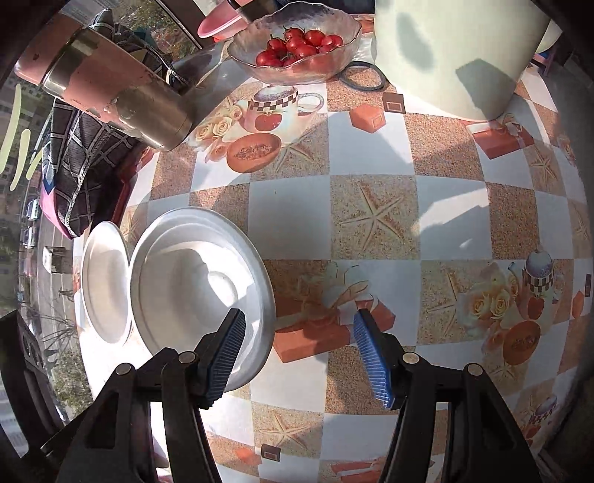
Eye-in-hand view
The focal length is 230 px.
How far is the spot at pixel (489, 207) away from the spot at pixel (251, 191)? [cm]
approx. 22.3 cm
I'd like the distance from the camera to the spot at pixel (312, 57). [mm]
approx. 146 mm
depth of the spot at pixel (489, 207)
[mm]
approx. 153 mm
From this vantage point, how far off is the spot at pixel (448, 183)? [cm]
approx. 16.4 cm
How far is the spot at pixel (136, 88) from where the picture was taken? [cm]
approx. 13.9 cm
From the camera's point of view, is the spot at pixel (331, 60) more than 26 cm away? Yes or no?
no
